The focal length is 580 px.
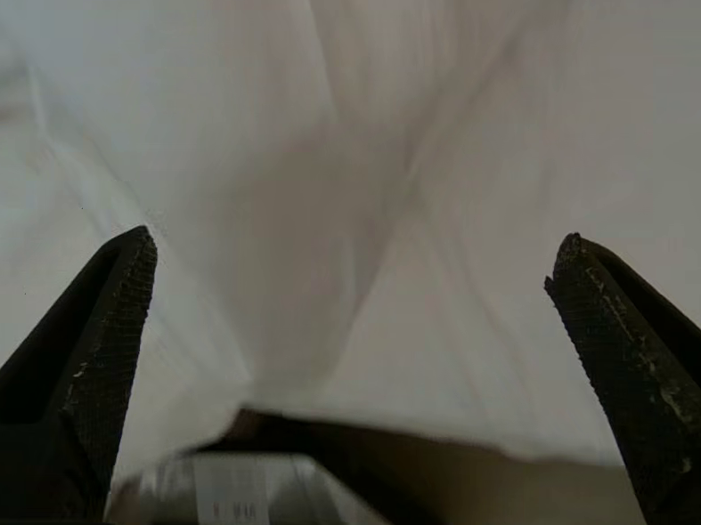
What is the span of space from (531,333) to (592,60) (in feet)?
0.497

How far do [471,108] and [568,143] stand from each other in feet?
0.183

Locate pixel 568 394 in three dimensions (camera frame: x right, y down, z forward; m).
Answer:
(0.121, 0.074, 0.327)

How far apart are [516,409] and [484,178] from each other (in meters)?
0.134

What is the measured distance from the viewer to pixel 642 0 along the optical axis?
31.3cm

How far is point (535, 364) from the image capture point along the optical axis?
32.9 cm

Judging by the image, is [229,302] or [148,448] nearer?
[229,302]

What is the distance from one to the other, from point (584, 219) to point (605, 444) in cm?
12.6

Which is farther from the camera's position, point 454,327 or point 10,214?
point 454,327

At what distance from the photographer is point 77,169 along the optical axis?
0.945 ft

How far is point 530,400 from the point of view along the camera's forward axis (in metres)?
0.334

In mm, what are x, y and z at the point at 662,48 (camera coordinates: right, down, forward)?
(162, -112, 311)

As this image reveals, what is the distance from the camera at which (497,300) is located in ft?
1.086

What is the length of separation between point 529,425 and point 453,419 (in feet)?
0.141

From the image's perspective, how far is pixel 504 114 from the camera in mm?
327

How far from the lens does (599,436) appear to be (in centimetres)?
32.7

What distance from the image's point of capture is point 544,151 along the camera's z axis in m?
0.324

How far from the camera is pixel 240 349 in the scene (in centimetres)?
31.3

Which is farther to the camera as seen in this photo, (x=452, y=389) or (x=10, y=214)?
(x=452, y=389)

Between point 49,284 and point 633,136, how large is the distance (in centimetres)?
32.3

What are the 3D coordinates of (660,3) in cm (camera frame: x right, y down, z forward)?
(16.1, -13.6, 31.1)
